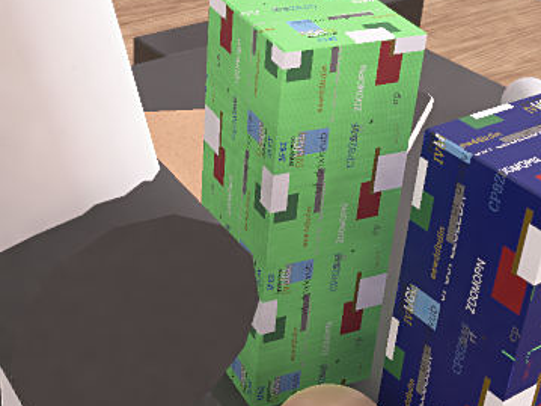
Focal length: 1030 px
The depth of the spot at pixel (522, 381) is 0.399 meters.
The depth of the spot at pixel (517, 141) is 0.390 meters.
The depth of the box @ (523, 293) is 0.374 meters.
